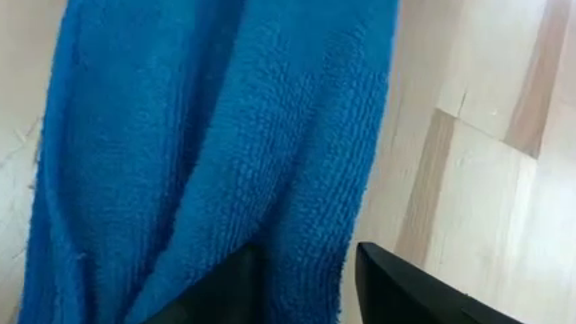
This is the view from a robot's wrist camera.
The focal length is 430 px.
> How far into the scene is the surface at (172, 52), counting from the camera?
Around 110mm.
> Please verify whether the lens is less than 45mm from the surface at (236, 47). (Y/N)
N
> quick check: the surface at (48, 260) or the surface at (458, 122) closer to cam?
The surface at (48, 260) is nearer.
> which is nearer, the surface at (256, 46) or the surface at (459, 40)
The surface at (256, 46), I think.
> Let me know the depth of the surface at (298, 38).
Estimated at 114mm.
> dist the surface at (256, 46) to the surface at (236, 47)?
~6mm
